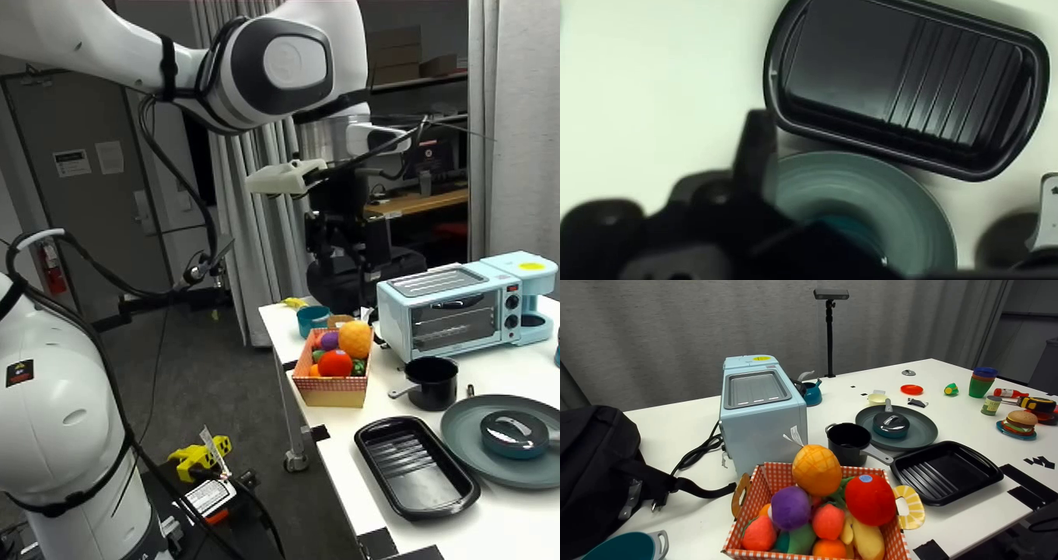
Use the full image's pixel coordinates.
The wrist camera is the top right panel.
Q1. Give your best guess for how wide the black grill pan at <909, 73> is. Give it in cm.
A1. 15.1 centimetres

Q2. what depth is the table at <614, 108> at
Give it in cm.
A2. 61.0 centimetres

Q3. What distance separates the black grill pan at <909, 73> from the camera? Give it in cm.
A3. 59.3 centimetres

